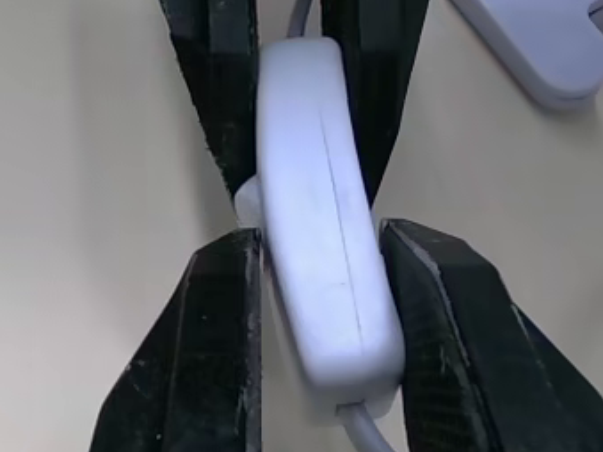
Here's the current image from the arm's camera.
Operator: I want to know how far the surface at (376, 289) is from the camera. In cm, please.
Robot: about 8.9cm
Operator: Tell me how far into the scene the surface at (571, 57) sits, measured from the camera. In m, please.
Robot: about 0.219m
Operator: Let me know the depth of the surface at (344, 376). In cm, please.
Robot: about 8.6cm
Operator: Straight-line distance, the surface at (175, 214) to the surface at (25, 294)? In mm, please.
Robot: about 42mm
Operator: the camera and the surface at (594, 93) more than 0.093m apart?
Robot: yes
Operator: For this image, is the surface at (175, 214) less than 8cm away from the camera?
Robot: no
